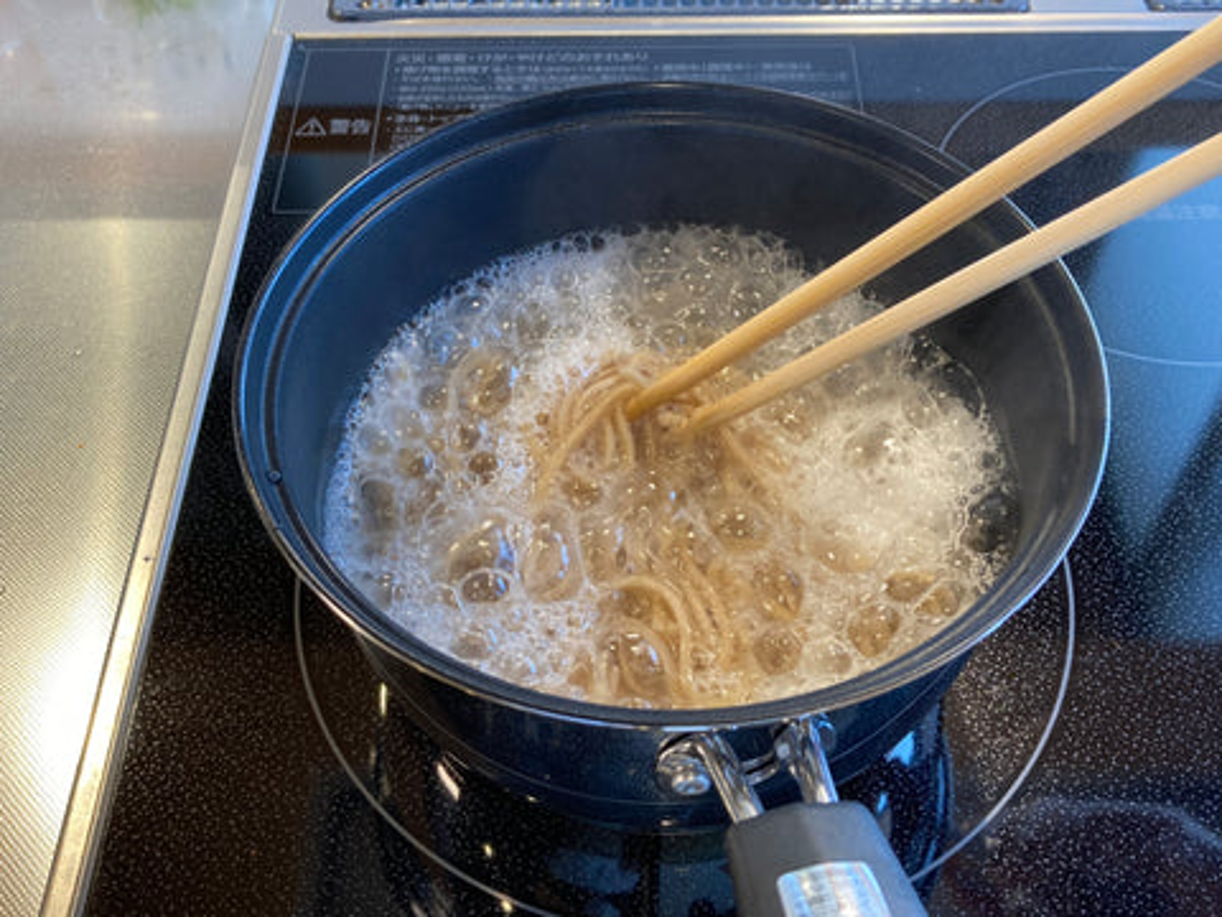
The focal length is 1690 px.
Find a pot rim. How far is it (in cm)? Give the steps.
Position in the image: (561, 120)
Endpoints: (263, 289), (1080, 526)
Size in pixels = √((1080 - 263)² + (526 - 289)²) = 851 px
True size ≈ 19.0 cm
Depth = focal length · true size / size in pixels = 1690 · 19.0 / 851 = 37.7 cm
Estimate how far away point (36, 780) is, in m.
0.375
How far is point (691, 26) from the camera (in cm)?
49.1
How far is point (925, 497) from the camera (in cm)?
40.0
